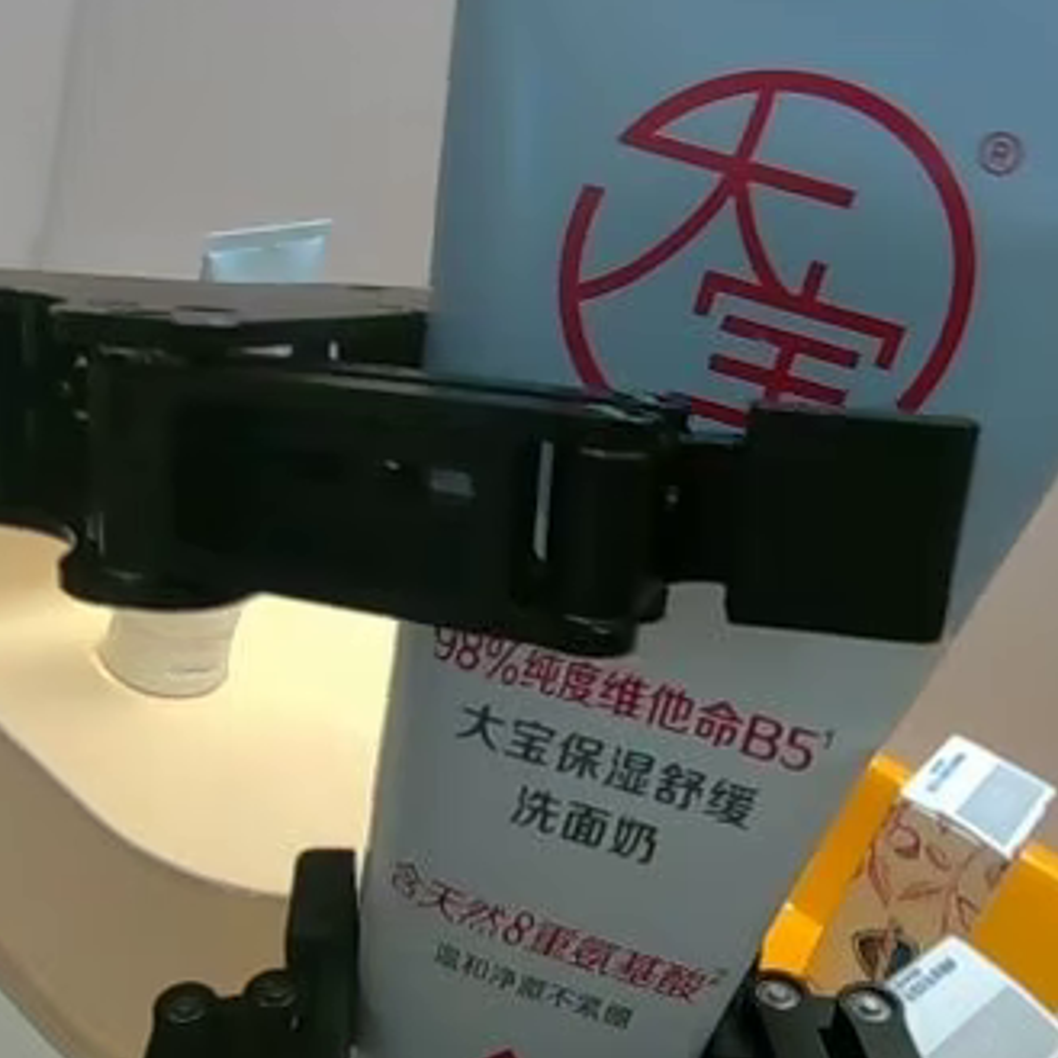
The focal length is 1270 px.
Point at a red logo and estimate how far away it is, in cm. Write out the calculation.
Location: (815, 332)
Edges: (564, 247), (975, 247)
Size in the image = 975 - 564 = 411 px
Physical size: about 3.7 cm
Depth = focal length * physical size / size in the image = 1270 * 3.7 / 411 = 11.4 cm
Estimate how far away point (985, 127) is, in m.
0.110
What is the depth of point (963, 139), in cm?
11.1
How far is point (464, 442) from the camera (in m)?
0.113
